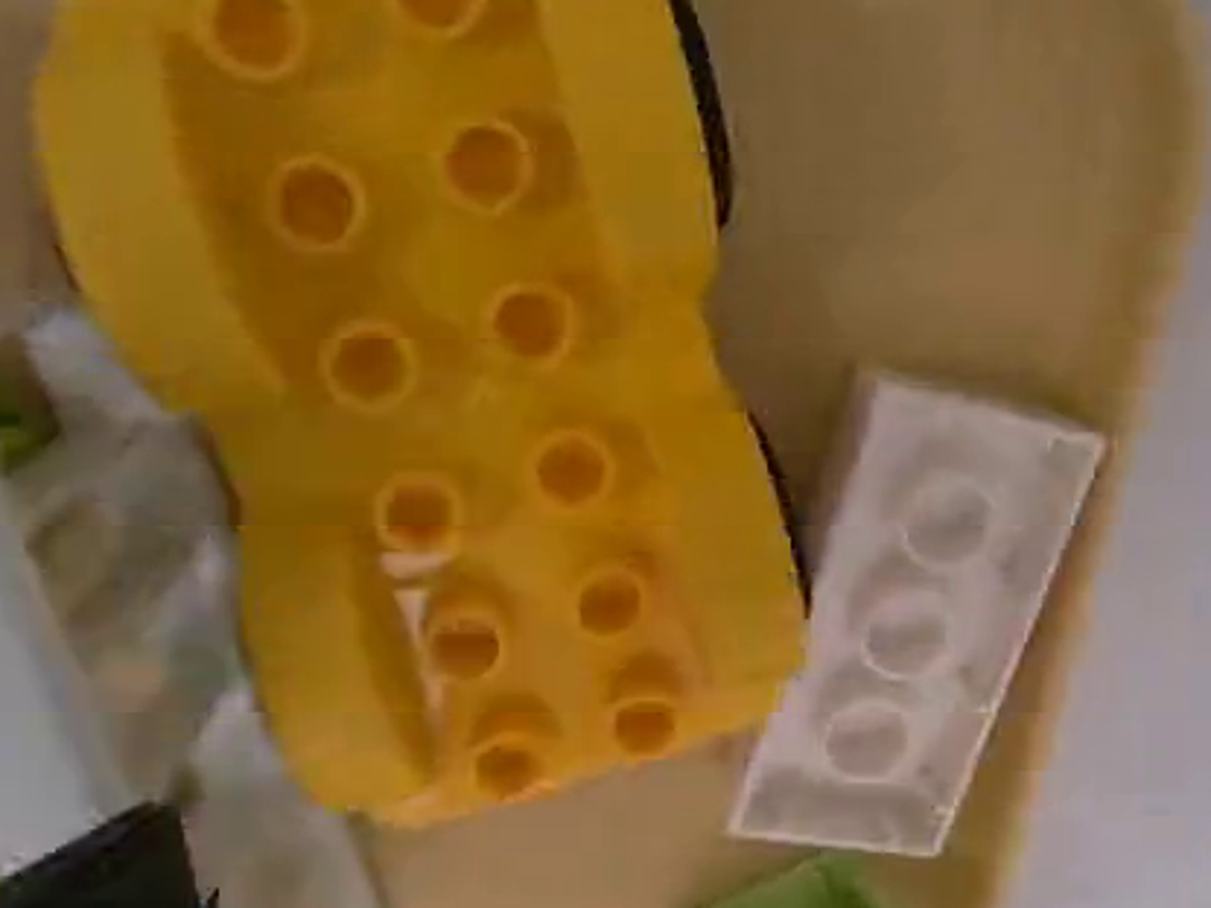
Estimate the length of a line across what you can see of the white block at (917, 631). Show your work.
Real size ~ 6.5 cm
Opposite edges: (854, 848), (986, 400)
Size in the image = sqrt((986 - 854)**2 + (848 - 400)**2) = 467 px
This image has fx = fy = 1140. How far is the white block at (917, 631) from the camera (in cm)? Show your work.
Distance = focal length * real size / size in the image = 1140 * 6.5 / 467 = 15.9 cm
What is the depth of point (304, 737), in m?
0.117
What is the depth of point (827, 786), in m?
0.156
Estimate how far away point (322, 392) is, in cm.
11.4
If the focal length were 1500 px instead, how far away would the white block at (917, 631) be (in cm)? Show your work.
Distance = focal length * real size / size in the image = 1500 * 6.5 / 467 = 20.9 cm
